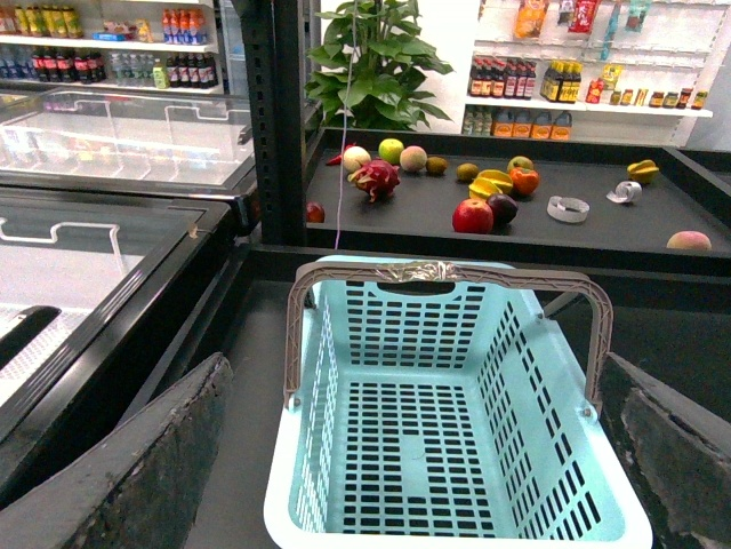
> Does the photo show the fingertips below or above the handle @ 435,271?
Below
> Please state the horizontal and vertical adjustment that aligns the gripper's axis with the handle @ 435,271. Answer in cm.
Right by 5.0 centimetres, down by 12.1 centimetres
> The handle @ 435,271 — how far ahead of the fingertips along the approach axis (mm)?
261 millimetres
